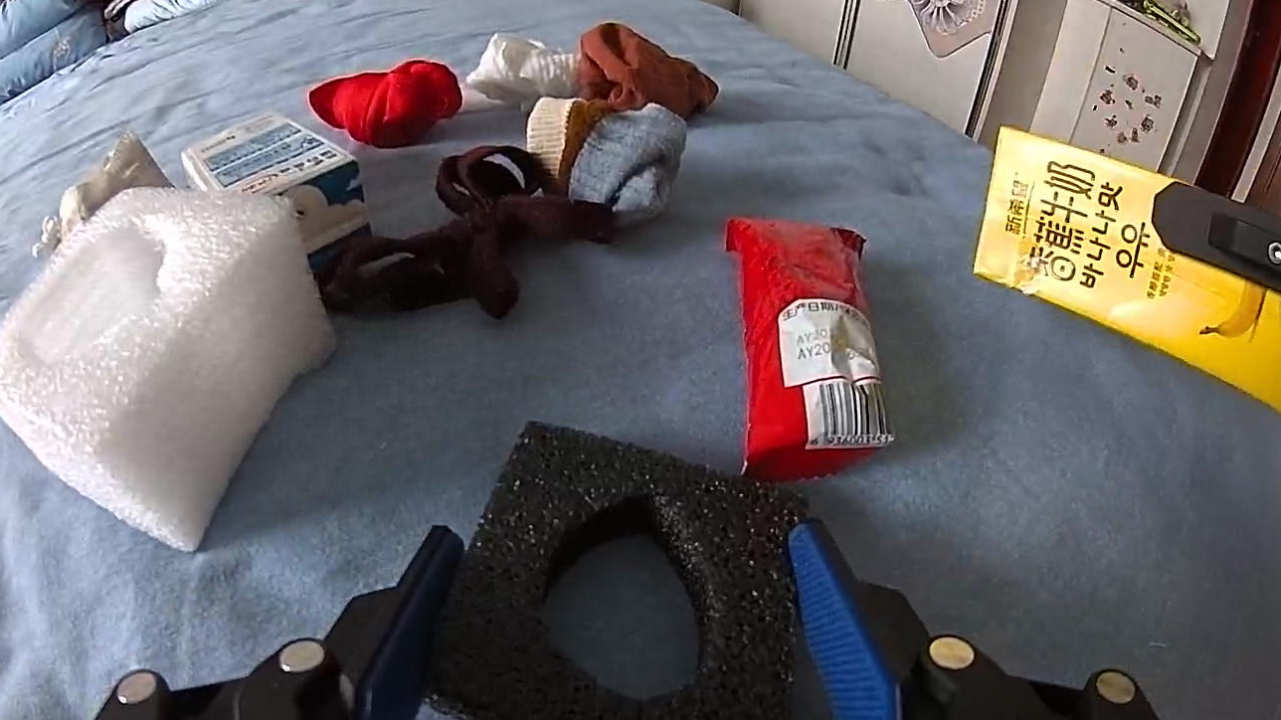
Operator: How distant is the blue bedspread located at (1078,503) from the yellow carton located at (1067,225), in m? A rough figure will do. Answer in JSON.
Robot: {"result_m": 0.08}
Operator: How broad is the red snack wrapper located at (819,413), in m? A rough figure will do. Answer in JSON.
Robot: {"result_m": 0.03}
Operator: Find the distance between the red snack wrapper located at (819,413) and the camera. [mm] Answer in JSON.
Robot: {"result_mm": 130}
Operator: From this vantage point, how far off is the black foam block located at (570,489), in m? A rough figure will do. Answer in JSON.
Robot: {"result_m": 0.12}
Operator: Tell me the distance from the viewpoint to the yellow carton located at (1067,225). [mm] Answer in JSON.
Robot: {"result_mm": 144}
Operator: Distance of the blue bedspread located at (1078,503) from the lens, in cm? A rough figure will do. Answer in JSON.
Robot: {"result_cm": 14}
